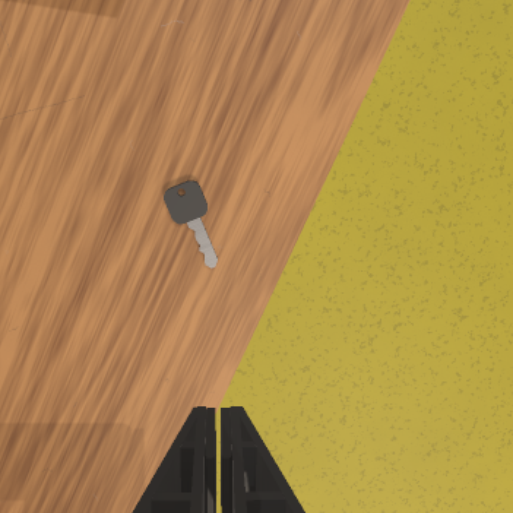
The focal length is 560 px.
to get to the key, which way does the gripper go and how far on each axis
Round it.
left 1 in / up 1 in / forward 6 in
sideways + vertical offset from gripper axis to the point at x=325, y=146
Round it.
right 2 in / up 2 in
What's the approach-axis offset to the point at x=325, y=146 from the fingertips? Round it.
6 in
